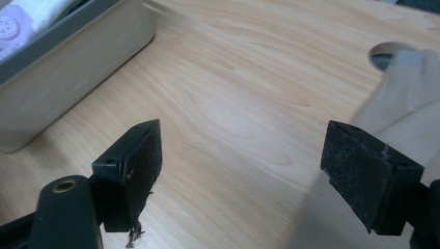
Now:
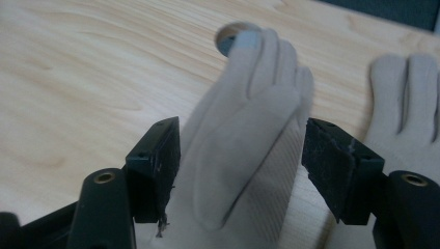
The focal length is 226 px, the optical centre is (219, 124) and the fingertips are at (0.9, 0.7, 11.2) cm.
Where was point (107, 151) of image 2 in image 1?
[286, 133]
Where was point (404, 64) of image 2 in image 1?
out of view
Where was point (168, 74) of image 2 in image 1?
[329, 80]
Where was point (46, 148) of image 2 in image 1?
[239, 125]
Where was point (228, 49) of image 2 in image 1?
[387, 64]
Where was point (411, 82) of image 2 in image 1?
out of view
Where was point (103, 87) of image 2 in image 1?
[276, 86]
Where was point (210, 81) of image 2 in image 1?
[367, 90]
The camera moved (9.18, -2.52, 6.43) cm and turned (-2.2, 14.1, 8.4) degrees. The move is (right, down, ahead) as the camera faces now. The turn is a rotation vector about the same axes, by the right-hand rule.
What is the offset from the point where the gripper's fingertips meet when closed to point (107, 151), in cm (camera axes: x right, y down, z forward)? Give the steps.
Same point in image 1: (286, 133)
Lens distortion: small
Without the rotation = (286, 133) rotated by (2.2, -14.1, -8.4) degrees = (229, 119)
Parallax in x = 229 - 107 = 122 px
Pixels from centre = 229 - 219 = 10 px
Depth = (focal length * move right - pixels from centre * move ahead) / parallax = (226 * 9.18 - 10 * 6.43) / 122 = (2074.68 - 64.3) / 122 = 2010.38 / 122 = 16.5 cm
Right of the camera = (x - centre x) * depth / focal length = (107 - 219) * 16.5 / 226 = -8.2 cm
Down from the camera = (y - centre y) * depth / focal length = (151 - 124) * 16.5 / 226 = 2.0 cm
Offset = (right, down, depth) - fingertips = (-8.2, 2.0, 16.5) - (0.9, 0.7, 11.2) = (-9.1, 1.3, 5.3) cm
Between the fingers? no
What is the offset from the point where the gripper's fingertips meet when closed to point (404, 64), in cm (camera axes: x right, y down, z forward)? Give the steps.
Same point in image 1: out of view, so can't triangulate
Depth: about 18.4 cm
Right of the camera = (x - centre x) * depth / focal length = (404 - 219) * 18.4 / 226 = 15.1 cm
Down from the camera = (y - centre y) * depth / focal length = (64 - 124) * 18.4 / 226 = -4.9 cm
Offset = (right, down, depth) - fingertips = (15.1, -4.9, 18.4) - (0.9, 0.7, 11.2) = (14.2, -5.6, 7.2) cm
Between the fingers? no
